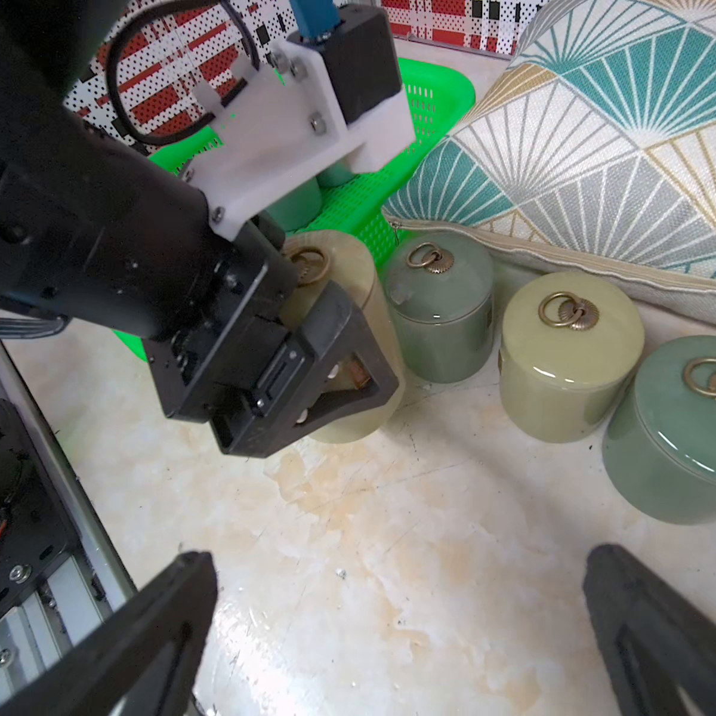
### Please give the horizontal and the vertical move that line up the jaws with the pale tea canister near [372, 290]. Report lengths in metres. A rough figure will do.
Left 0.01 metres, up 0.03 metres.

### Quick sanity check: is the basket near [438, 93] closer than 0.24 metres to the end effector tips? Reply YES or NO.
NO.

### From the tips of the fingers, how far forward along the approach axis is the pale tea canister near [372, 290], in metres? A rough figure will do.
0.11 metres.

